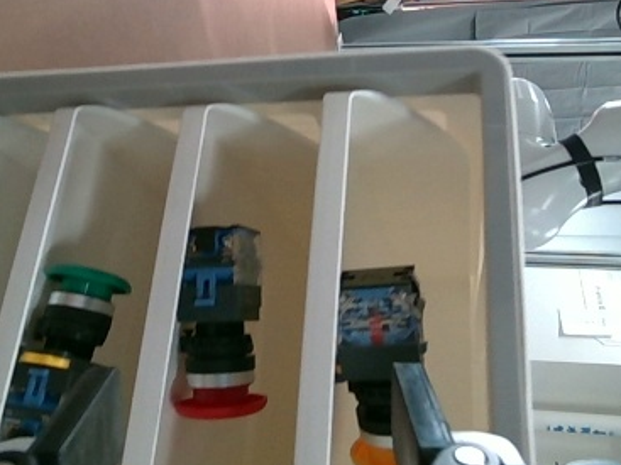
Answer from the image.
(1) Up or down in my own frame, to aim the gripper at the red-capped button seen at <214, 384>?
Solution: down
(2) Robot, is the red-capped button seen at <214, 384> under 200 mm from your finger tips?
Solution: yes
